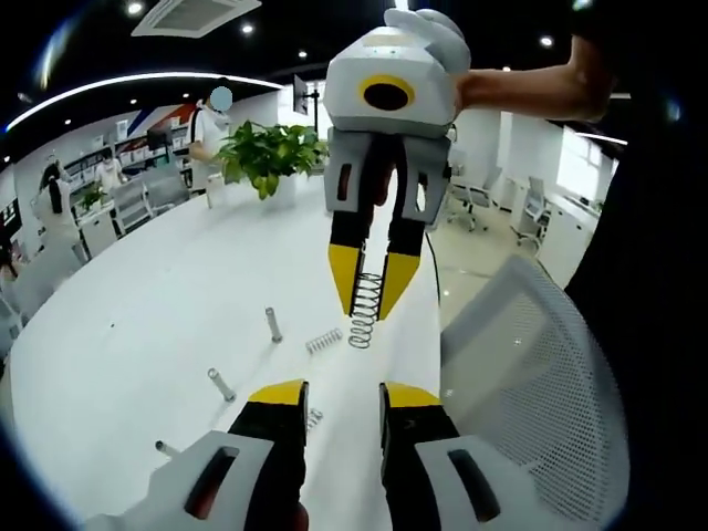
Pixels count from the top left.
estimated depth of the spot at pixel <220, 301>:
37.5 centimeters
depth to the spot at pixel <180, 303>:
36.0 centimeters
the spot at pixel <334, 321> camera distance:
35.0 centimeters
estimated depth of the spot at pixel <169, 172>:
161.8 centimeters
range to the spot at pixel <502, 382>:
22.9 centimeters
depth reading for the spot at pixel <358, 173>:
14.1 centimeters
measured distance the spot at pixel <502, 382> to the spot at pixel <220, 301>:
46.0 centimeters
